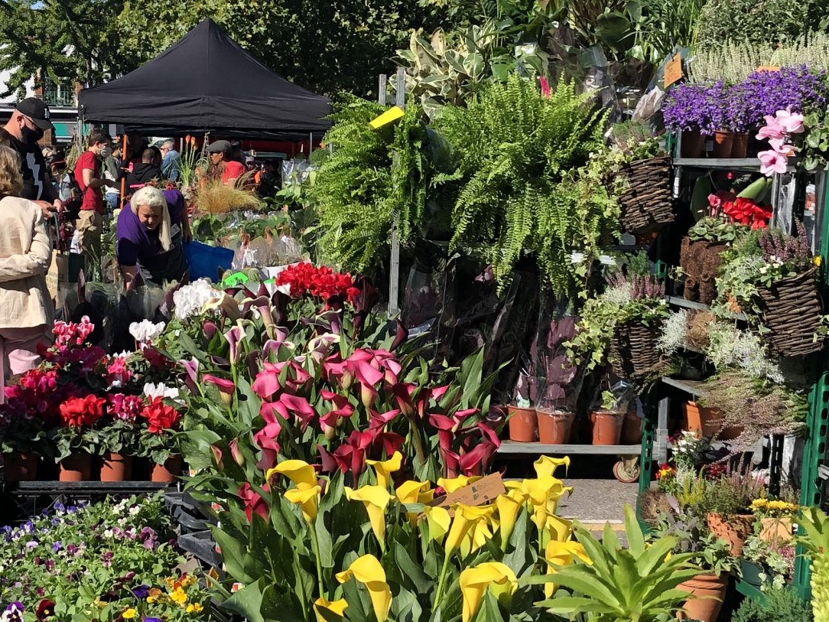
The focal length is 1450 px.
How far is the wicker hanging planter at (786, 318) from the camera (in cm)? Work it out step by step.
Endpoints: (786, 279), (802, 356)
Actual span ≈ 25.8 cm
Apparent span = √((802 - 786)² + (356 - 279)²) = 79 px
Distance from the camera = focal length × actual span / apparent span = 1450 × 25.8 / 79 = 473.5 cm
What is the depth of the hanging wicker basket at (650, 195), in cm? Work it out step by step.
Endpoints: (647, 157), (646, 233)
Actual span ≈ 32.2 cm
Apparent span = √((647 - 646)² + (233 - 157)²) = 76 px
Distance from the camera = focal length × actual span / apparent span = 1450 × 32.2 / 76 = 614.3 cm
